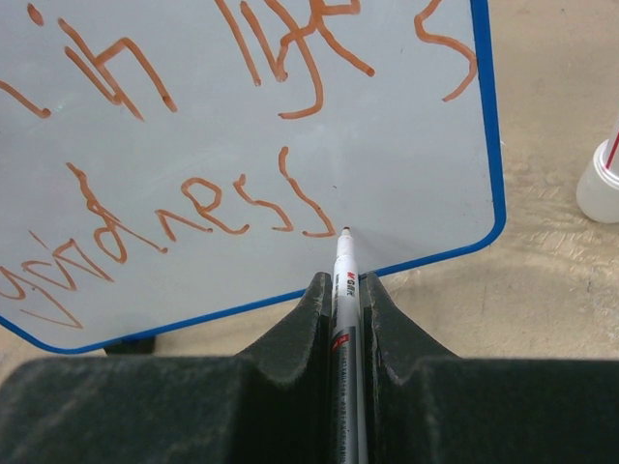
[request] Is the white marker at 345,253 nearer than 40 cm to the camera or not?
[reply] yep
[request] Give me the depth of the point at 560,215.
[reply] About 23.7 cm from the camera.
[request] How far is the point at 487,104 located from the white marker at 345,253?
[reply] 8.5 cm
